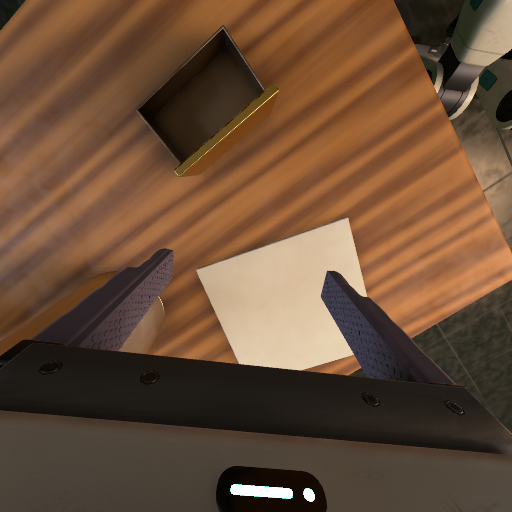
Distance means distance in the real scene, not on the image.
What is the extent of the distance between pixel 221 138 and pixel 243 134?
69 mm

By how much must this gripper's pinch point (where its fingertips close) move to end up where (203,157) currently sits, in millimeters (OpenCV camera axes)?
(-41, -100, 18)

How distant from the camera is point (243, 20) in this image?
1.001ft

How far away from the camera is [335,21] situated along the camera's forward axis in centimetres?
30.7

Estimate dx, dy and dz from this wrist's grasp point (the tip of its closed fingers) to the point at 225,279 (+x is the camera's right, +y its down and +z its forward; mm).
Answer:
(-42, 22, 195)

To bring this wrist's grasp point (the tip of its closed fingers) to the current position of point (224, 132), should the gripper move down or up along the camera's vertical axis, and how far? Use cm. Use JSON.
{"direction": "up", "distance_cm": 11.7}

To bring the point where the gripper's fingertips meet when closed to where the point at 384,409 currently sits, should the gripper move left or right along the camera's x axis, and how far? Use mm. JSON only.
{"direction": "right", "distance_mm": 38}

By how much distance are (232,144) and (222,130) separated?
2.78 inches

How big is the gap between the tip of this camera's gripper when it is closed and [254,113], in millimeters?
132

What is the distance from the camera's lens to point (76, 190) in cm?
36.2

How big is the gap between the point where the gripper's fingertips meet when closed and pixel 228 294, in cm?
21.2

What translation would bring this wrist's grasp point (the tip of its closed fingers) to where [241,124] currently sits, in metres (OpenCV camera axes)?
(-0.007, -0.124, 0.009)

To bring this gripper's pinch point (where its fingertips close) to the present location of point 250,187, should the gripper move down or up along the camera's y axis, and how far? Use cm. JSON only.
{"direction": "up", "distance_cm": 11.1}

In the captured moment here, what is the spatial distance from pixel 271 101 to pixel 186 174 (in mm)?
98

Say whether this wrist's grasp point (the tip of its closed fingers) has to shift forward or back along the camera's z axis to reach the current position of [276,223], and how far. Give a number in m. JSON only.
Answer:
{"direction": "forward", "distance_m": 0.174}

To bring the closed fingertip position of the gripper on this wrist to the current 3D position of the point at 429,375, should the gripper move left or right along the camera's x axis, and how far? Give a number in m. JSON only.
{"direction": "right", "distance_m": 0.071}

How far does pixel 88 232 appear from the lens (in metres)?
0.381

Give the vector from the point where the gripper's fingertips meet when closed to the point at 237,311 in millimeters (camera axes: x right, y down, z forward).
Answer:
(-25, 75, 213)

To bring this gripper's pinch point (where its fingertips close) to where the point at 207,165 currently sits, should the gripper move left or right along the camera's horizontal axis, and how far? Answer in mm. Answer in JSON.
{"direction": "left", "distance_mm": 49}

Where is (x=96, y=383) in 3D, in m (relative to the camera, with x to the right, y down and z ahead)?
(-0.038, 0.030, 0.062)
